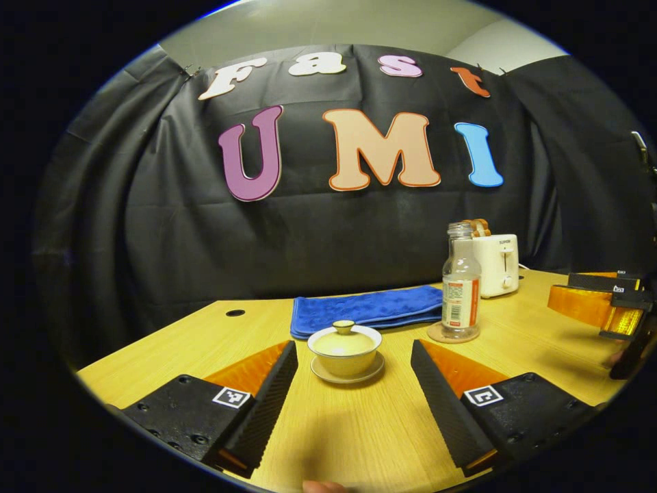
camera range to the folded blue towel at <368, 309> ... 0.398 m
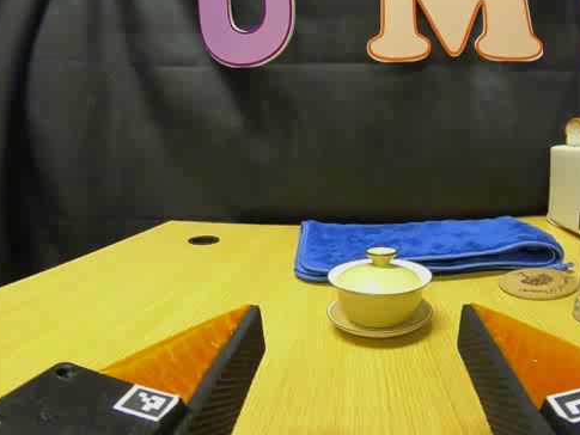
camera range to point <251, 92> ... 0.678 m
